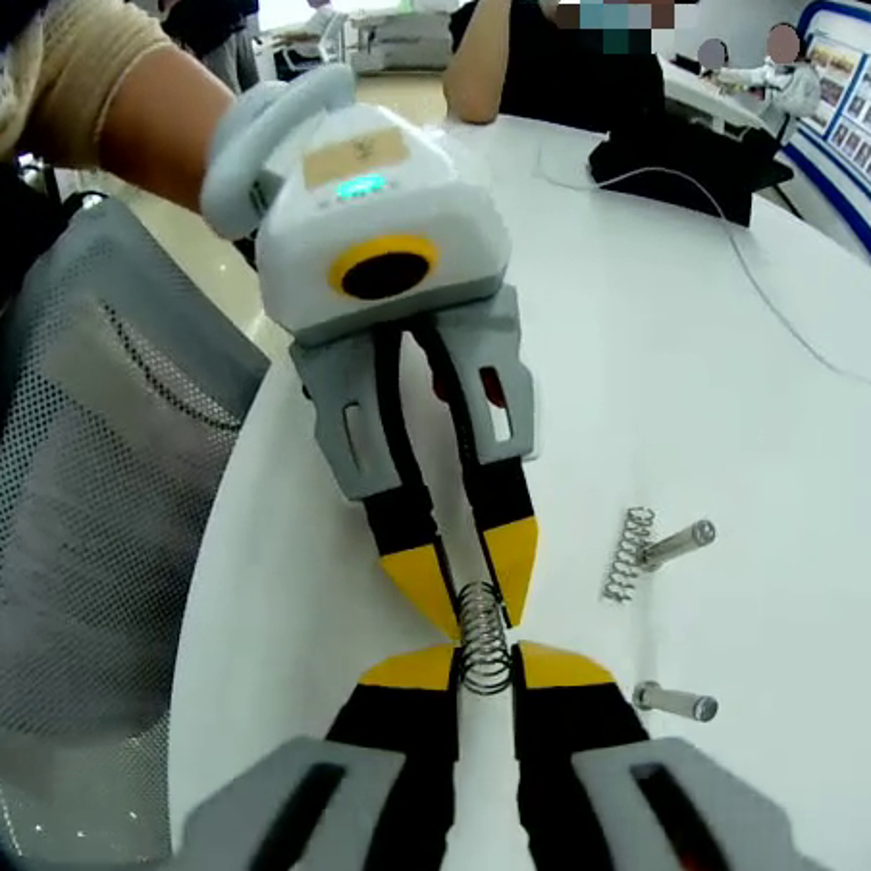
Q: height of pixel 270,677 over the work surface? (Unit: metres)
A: 0.000 m
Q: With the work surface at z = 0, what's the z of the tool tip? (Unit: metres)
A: 0.066 m
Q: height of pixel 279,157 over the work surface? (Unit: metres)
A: 0.165 m
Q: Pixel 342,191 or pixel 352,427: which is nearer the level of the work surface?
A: Pixel 352,427
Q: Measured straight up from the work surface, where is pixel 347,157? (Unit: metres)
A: 0.165 m
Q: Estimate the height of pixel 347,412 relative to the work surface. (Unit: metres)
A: 0.079 m
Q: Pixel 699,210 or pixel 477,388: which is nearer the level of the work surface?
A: Pixel 699,210
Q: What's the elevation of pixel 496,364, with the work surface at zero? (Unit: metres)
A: 0.090 m
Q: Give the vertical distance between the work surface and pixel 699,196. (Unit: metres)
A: 0.020 m
